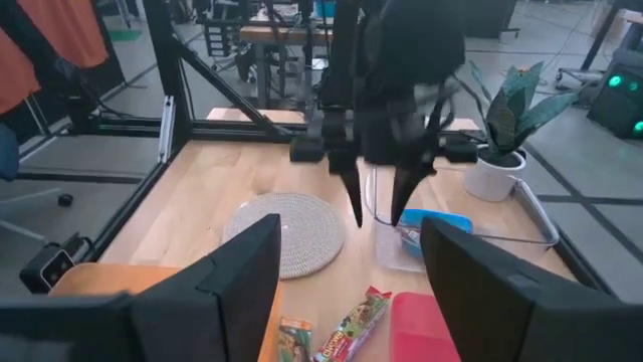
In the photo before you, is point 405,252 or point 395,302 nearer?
point 395,302

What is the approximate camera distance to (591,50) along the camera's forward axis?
3.519m

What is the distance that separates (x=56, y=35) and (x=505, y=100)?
3171mm

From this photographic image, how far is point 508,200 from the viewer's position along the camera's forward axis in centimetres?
60.9

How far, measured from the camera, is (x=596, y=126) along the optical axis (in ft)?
8.750

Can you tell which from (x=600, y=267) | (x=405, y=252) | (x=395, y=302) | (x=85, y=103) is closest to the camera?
(x=395, y=302)

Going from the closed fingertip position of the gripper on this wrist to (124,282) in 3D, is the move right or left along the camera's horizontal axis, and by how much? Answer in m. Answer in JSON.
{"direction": "left", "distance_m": 0.243}

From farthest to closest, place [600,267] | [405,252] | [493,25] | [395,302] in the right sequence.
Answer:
1. [493,25]
2. [600,267]
3. [405,252]
4. [395,302]

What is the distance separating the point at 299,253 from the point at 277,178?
20.8 cm

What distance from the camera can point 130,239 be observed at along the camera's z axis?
509mm

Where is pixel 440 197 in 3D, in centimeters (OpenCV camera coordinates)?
(22.8, 3.3, 61.9)

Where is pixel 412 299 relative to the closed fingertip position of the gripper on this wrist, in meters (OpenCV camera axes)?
(0.094, 0.117, 0.261)

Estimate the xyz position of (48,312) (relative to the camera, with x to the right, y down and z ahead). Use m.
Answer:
(-0.029, 0.014, 0.035)

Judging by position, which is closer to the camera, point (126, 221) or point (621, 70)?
point (126, 221)

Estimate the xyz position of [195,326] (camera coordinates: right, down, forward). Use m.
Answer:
(-0.020, 0.023, 0.051)

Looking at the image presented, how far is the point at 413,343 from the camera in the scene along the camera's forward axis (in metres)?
0.387

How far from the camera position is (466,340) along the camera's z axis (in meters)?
0.080

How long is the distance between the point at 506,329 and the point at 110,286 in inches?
17.29

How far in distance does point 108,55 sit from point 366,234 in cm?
352.1

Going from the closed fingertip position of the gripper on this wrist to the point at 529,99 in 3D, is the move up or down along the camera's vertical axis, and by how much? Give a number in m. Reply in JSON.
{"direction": "up", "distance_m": 0.152}

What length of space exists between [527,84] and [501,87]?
4.1 centimetres

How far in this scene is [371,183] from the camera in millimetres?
645

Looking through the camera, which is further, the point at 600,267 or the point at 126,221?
the point at 600,267

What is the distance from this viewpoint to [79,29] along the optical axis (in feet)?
8.874

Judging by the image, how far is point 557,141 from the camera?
2430mm

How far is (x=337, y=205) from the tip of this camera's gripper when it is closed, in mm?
483

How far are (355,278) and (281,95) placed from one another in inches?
88.18
